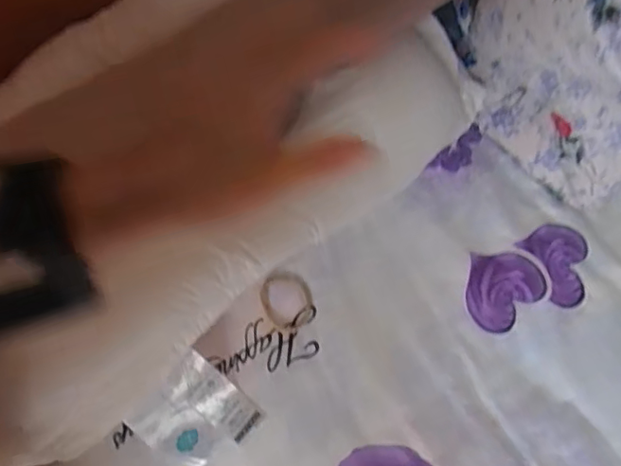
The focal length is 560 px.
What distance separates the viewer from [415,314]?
22.44 inches

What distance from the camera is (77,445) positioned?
1.547 ft

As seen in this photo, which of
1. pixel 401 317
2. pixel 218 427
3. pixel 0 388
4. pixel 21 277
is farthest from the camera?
pixel 401 317

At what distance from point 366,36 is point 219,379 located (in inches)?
13.93

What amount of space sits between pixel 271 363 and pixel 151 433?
0.125 m

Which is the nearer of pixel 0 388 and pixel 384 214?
pixel 0 388

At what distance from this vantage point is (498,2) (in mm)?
518

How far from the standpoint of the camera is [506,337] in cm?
55.3

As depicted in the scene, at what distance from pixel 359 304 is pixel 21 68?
0.411m

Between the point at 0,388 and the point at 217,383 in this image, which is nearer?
the point at 0,388

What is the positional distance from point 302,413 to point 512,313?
0.767 ft

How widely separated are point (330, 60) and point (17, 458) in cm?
43.4

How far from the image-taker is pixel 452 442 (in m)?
0.507

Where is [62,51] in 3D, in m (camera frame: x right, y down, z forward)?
(-0.250, -0.182, 0.558)

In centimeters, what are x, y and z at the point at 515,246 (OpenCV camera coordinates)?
(22.1, 1.5, 59.8)

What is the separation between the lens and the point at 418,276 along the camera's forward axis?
23.06 inches

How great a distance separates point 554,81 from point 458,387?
1.057 ft

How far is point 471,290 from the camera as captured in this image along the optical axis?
57.6 centimetres

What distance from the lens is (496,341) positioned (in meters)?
0.552

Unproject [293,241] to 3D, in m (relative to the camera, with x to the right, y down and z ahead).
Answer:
(-0.015, 0.008, 0.494)

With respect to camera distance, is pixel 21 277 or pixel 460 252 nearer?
pixel 21 277

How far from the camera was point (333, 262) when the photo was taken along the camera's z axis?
1.936 feet

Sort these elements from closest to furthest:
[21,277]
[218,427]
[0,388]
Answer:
[21,277] → [0,388] → [218,427]
